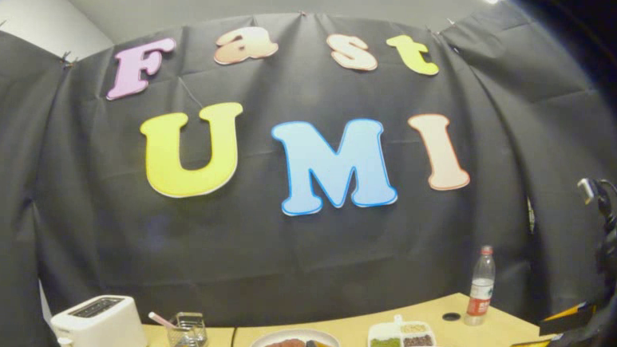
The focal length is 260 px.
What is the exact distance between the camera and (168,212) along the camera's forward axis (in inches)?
27.22

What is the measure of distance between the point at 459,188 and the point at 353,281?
1.868ft

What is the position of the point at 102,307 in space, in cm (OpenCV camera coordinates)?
(-44.9, 32.4, 35.1)

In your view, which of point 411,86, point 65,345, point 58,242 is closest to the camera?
point 65,345

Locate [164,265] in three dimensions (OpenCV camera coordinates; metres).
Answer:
(-0.439, 0.313, 0.646)

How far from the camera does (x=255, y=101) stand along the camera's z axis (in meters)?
0.85

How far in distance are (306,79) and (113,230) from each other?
0.92 m

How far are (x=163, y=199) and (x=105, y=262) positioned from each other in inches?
13.06

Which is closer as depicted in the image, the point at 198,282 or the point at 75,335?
the point at 75,335

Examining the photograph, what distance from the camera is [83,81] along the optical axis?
2.636 ft

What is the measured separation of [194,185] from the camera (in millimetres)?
730

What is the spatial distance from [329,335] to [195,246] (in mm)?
489

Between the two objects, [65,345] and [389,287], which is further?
[389,287]

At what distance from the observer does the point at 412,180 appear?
0.85m

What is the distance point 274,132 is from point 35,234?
1.04 m

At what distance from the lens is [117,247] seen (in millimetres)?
625

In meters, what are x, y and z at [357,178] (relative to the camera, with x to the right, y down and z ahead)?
(0.159, 0.013, 0.823)

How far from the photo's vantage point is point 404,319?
597 mm

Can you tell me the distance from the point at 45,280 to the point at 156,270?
54.3 centimetres

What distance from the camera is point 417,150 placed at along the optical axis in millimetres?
887

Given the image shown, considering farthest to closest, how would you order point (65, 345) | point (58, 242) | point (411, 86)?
1. point (411, 86)
2. point (58, 242)
3. point (65, 345)

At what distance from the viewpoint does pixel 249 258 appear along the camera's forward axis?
0.70m
